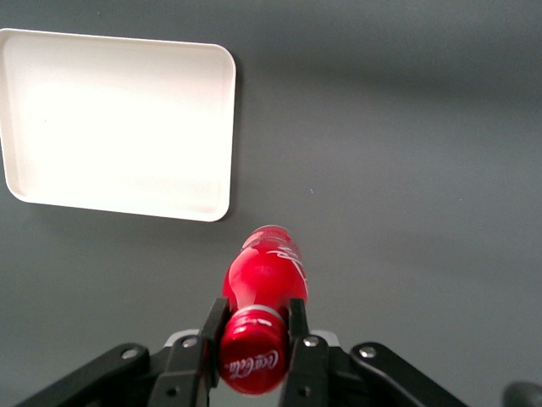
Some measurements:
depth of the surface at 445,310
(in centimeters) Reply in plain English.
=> I'd estimate 54.6 cm.
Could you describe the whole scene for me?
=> A black two-fingered gripper reaches in from the bottom edge and has a red Coca-Cola bottle between its fingers. A shallow white rectangular tray, which looks empty, sits at the upper left. Both are over a plain dark grey surface.
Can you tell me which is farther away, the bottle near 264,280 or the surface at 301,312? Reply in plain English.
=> the bottle near 264,280
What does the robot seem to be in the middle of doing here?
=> Picking up or moving an item
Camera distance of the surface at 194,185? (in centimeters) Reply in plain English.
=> Approximately 52.5 cm.
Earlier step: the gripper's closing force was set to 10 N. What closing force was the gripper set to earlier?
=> 10 N
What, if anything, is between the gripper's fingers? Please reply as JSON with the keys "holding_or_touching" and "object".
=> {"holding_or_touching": true, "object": "red Coca-Cola bottle"}
